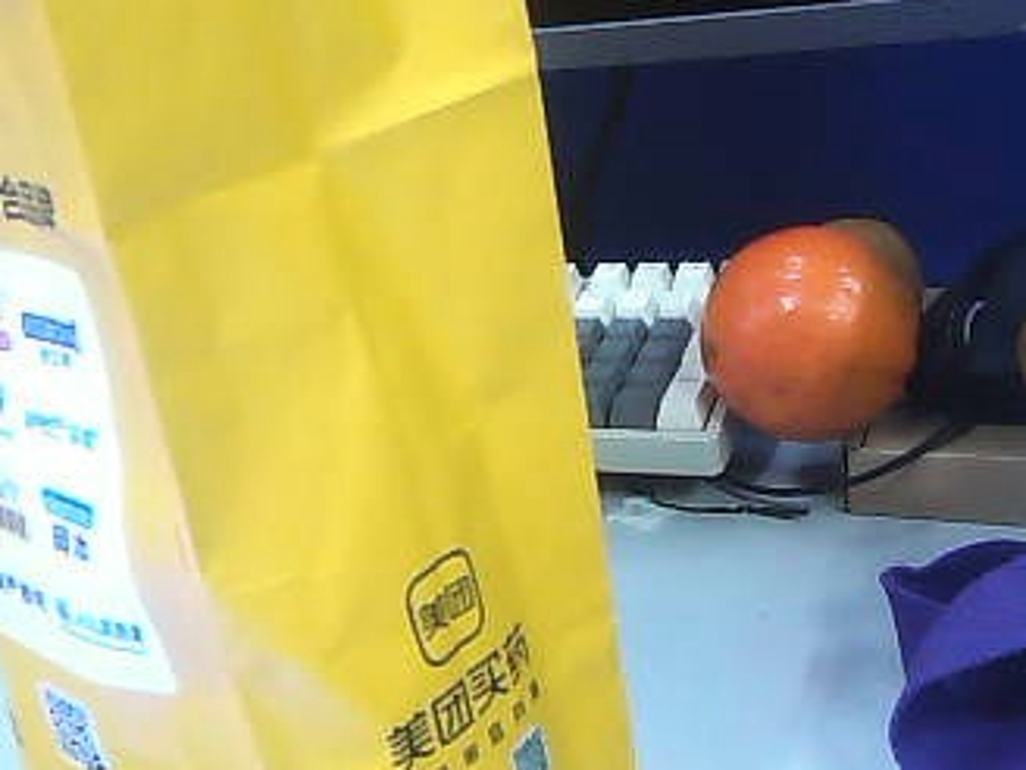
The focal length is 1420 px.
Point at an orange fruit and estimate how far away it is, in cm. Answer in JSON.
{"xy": [808, 333], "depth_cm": 50.4}
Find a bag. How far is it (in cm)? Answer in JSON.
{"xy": [145, 14], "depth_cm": 21.8}
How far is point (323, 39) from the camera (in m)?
0.240
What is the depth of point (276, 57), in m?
0.234
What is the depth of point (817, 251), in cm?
51.8
